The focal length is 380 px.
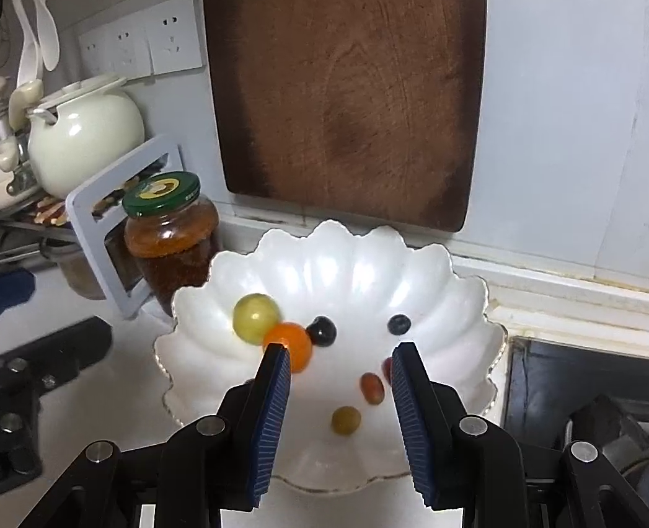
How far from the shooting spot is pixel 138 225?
0.341 meters

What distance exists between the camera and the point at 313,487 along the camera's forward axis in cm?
19.5

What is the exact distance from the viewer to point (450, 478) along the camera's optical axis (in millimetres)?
68

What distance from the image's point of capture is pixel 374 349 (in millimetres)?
354

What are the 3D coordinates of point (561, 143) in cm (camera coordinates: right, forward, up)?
(21.1, 28.2, 10.6)

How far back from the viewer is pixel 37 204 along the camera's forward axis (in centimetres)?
40.5

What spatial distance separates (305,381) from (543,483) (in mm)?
282

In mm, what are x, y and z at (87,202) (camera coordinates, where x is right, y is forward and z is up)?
(-237, 324, 58)

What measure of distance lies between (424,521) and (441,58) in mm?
351

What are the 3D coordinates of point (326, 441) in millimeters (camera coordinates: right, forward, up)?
(0, 279, -140)

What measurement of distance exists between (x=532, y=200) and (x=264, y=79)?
0.284 m

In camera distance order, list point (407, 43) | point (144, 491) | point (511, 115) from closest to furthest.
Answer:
point (144, 491)
point (407, 43)
point (511, 115)

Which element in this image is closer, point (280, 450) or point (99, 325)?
point (99, 325)

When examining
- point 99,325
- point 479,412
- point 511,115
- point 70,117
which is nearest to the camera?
point 99,325

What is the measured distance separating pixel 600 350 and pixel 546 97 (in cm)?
25.6

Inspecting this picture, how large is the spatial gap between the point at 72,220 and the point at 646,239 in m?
0.576

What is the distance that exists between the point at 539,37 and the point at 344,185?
0.231 metres

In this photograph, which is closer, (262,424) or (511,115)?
(262,424)

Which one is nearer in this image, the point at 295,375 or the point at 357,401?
the point at 357,401

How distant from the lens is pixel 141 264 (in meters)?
0.357

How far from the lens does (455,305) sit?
1.120ft

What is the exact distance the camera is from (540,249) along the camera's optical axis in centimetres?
35.1

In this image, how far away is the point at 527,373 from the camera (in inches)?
12.25
